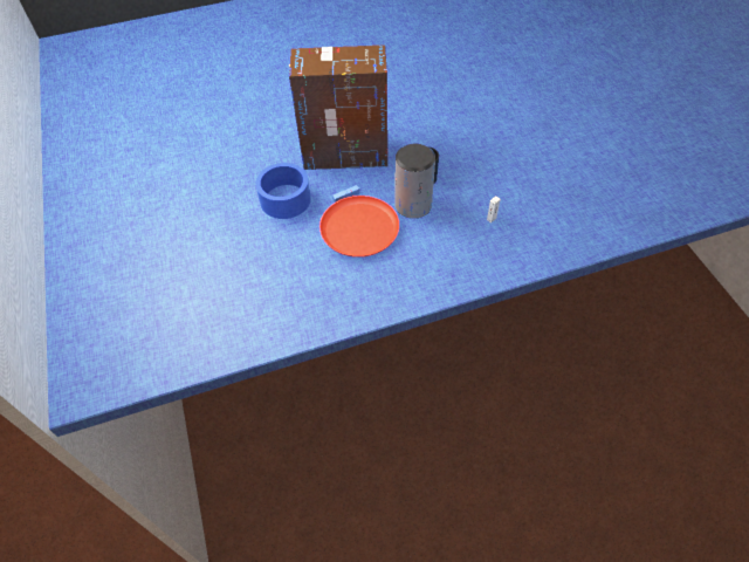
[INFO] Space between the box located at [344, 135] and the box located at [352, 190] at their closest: 6 centimetres
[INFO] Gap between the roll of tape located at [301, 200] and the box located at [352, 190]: 4 centimetres
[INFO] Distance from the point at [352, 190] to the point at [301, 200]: 10 centimetres
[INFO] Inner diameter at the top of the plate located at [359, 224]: 14 centimetres
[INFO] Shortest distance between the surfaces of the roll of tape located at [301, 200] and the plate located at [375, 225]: 4 centimetres
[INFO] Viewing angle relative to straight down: 36 degrees
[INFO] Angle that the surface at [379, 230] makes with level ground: 0 degrees
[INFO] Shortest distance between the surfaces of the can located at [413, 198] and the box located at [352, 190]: 7 centimetres
